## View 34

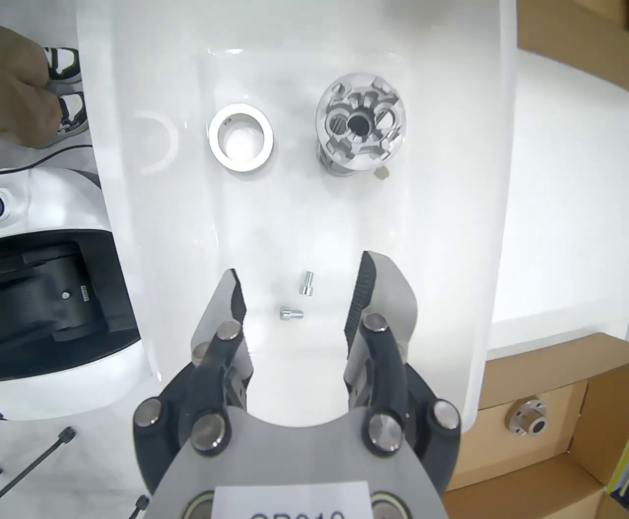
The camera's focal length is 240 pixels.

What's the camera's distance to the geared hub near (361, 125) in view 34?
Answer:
~15.0 cm.
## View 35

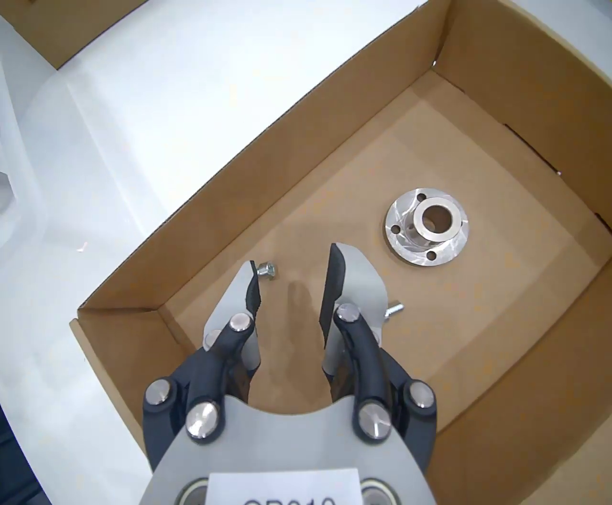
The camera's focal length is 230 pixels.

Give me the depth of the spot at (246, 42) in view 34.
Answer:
~18.0 cm.
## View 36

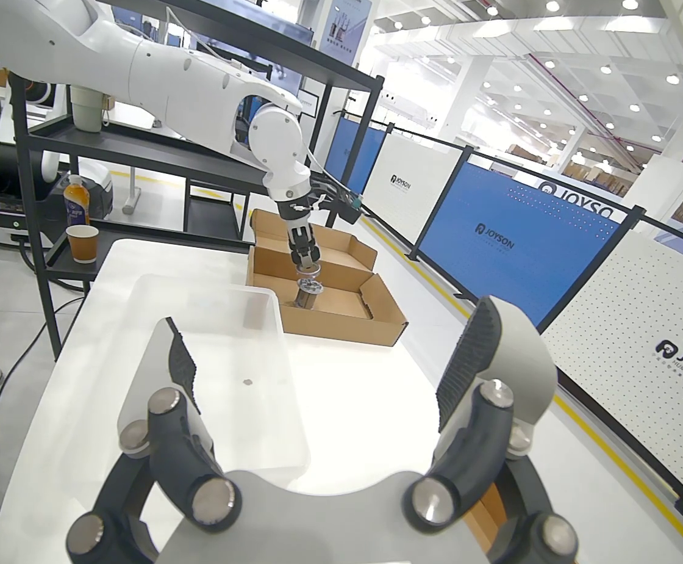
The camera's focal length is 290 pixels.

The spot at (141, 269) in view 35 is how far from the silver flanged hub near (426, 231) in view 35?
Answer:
~17.2 cm.
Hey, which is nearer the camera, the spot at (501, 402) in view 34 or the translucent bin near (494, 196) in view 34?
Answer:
The spot at (501, 402) in view 34.
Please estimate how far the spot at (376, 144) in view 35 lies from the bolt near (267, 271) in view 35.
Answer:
~12.7 cm.
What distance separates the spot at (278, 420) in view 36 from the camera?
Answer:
~34.7 cm.
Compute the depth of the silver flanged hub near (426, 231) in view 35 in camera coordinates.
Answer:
~13.5 cm.
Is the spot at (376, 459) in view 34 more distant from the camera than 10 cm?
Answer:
No.
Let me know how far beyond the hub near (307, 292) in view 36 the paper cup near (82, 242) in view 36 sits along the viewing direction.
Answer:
~20.3 cm.
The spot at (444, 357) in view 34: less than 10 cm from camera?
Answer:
No.
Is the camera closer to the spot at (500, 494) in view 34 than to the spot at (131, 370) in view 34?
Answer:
Yes.
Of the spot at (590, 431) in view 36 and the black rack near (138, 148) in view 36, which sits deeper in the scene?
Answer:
The spot at (590, 431) in view 36.
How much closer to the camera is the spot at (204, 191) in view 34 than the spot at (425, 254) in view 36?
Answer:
278.1 cm.
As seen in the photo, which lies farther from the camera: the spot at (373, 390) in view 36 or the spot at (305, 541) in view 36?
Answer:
The spot at (373, 390) in view 36.
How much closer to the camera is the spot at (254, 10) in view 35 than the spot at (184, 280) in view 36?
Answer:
21.1 cm.
